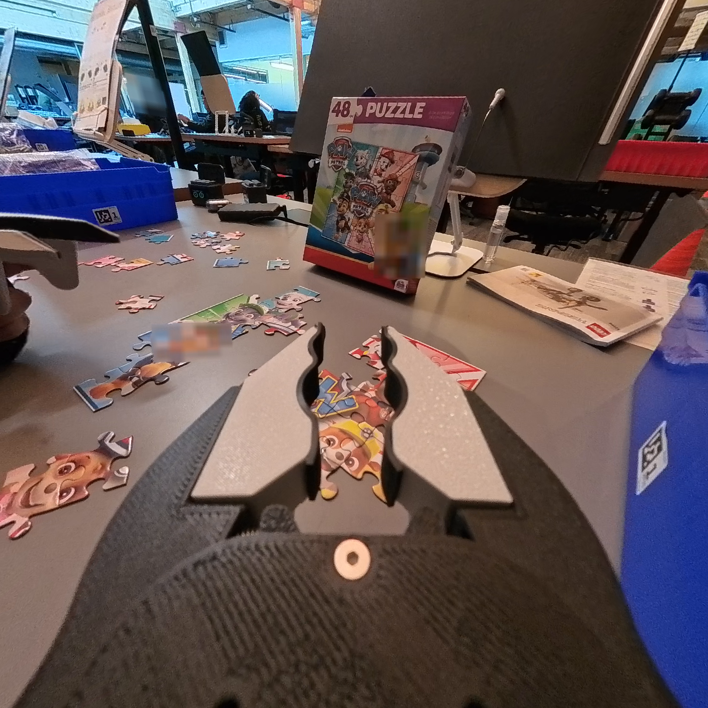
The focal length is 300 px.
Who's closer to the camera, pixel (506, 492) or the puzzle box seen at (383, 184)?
pixel (506, 492)
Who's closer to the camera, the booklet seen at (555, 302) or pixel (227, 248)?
the booklet seen at (555, 302)
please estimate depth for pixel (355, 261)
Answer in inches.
16.1 in
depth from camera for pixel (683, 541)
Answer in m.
0.116 m
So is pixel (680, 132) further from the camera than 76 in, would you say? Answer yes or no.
yes
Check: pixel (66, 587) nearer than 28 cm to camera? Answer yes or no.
yes
